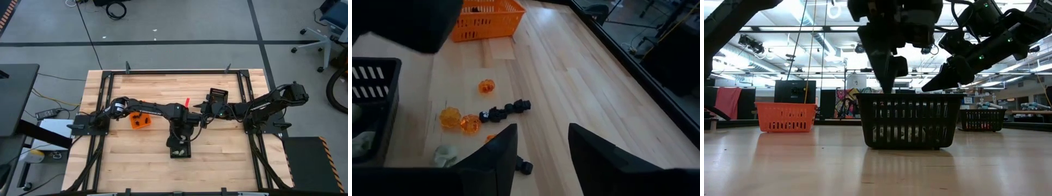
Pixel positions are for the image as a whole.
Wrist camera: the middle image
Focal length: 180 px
the point at column 530, row 18 depth value: 18.0 in
the point at column 632, row 73 depth value: 15.0 in
the pale skull at pixel column 445, row 155 depth value: 6.5 in
the point at column 604, row 68 depth value: 14.8 in
the point at column 690, row 94 depth value: 80.4 in
the point at column 384, row 115 depth value: 5.6 in
sensor-to-point at column 452, row 160 distance: 6.7 in
